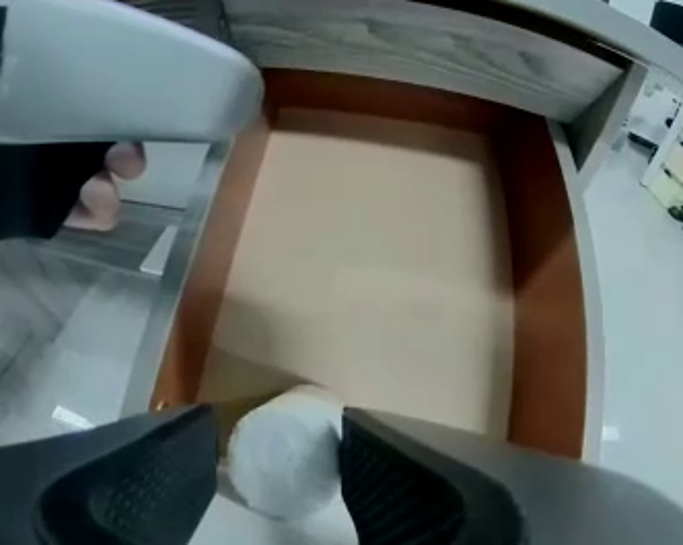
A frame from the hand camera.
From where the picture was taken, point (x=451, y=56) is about fourteen centimetres away.
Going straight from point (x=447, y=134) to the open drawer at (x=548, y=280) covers thirteen centimetres.
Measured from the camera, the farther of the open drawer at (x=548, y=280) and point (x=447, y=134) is point (x=447, y=134).
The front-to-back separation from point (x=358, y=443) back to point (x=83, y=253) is forty-three centimetres.
